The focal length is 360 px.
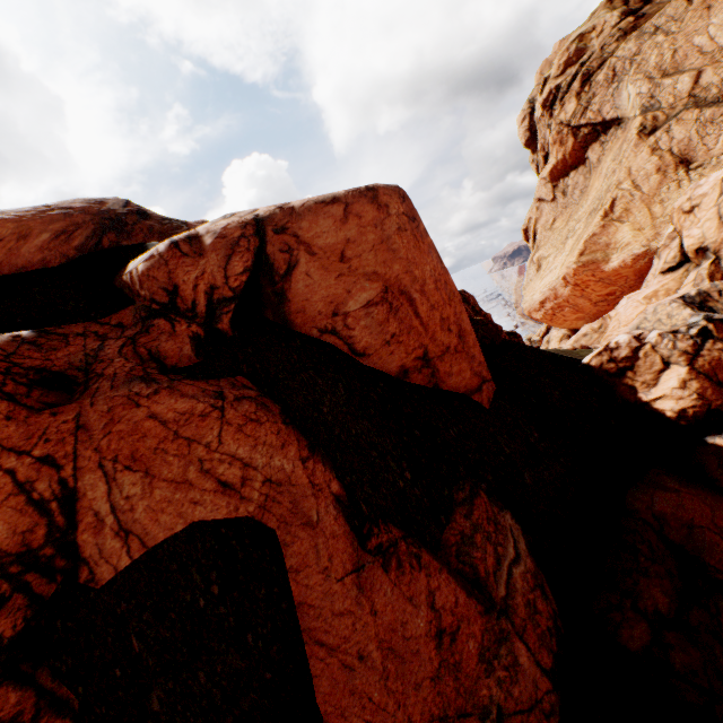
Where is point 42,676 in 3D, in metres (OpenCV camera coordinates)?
(-3.24, 3.19, 3.67)

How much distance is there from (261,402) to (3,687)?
12.2 feet

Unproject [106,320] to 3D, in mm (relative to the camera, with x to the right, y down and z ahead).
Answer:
(-4258, -689, 6043)

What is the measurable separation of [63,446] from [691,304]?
13.7 meters

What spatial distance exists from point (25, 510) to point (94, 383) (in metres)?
1.69

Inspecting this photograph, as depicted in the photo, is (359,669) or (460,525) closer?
(359,669)

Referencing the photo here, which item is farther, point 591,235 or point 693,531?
point 591,235

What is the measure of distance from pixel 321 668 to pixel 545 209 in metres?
37.6

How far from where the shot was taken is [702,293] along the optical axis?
9.66 m

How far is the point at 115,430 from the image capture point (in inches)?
186

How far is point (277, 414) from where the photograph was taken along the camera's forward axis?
555cm

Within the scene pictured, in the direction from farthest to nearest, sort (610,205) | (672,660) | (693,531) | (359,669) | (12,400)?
1. (610,205)
2. (693,531)
3. (672,660)
4. (12,400)
5. (359,669)

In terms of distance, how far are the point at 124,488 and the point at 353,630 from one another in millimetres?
3312

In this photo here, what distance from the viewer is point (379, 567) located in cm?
481

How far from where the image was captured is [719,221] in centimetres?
1609

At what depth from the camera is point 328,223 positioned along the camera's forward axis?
23.0 feet

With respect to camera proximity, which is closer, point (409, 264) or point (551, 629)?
point (551, 629)

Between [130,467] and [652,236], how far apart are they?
96.6ft

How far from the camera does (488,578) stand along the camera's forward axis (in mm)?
5148

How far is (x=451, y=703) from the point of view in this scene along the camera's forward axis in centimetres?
426

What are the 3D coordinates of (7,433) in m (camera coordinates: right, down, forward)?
(-4.22, 0.85, 4.31)

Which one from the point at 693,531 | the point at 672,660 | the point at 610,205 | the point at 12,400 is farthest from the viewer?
the point at 610,205

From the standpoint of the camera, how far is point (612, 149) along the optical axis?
2633 cm
